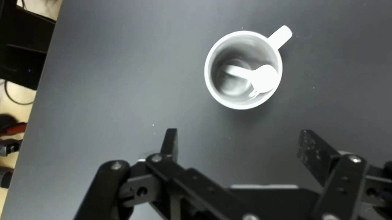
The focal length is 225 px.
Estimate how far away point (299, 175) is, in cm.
38.5
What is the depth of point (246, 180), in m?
0.392
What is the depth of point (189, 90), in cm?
38.5
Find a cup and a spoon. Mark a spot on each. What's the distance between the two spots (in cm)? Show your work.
Cup: pixel (240, 106), depth ≈ 25.4 cm
Spoon: pixel (264, 79), depth ≈ 25.7 cm
Difference in the image plane ≈ 4.2 cm
Depth difference = 25.7 − 25.4 = 0.3 cm
Straight-line distance = √(difference in the image plane² + depth difference²) = √(4.2² + 0.3²) = 4.2 cm
